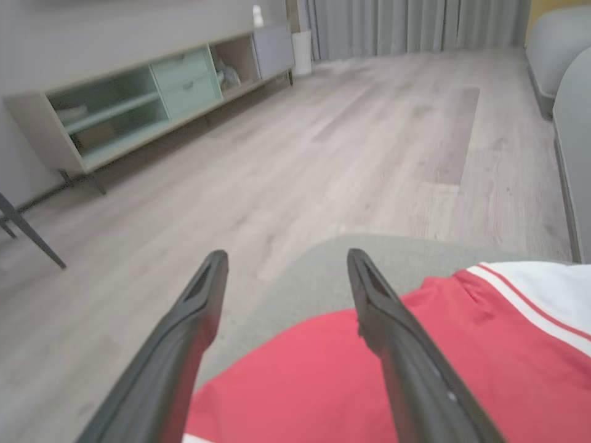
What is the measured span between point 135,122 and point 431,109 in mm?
1723

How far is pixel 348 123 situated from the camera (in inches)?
67.65

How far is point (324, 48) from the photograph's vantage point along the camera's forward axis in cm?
346.3

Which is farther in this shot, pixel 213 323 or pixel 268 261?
pixel 268 261

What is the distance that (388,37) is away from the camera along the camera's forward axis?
3.119 meters

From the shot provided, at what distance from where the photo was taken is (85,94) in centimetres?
158.7

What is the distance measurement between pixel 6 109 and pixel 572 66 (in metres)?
2.345

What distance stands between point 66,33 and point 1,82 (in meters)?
0.415

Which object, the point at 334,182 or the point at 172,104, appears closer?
the point at 334,182

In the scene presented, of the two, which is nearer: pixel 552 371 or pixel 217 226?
pixel 552 371

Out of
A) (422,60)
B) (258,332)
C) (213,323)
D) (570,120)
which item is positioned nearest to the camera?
(213,323)

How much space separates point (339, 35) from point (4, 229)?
340.7 centimetres

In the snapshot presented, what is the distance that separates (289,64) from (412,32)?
1.355 meters

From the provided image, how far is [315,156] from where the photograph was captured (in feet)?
4.704

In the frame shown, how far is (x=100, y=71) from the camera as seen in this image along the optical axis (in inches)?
58.96

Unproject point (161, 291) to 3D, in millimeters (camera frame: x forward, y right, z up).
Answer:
(841, -383, -203)

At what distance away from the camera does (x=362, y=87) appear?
2316mm

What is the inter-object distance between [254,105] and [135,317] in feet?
6.532

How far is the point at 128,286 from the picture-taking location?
34.67 inches

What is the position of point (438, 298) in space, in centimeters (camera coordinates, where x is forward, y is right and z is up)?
(21.0, 10.0, -5.4)

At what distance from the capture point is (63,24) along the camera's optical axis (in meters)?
1.471

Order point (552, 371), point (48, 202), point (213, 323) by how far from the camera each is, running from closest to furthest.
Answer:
point (213, 323), point (552, 371), point (48, 202)

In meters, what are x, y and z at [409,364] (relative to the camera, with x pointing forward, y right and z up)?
(0.065, 0.025, -0.032)
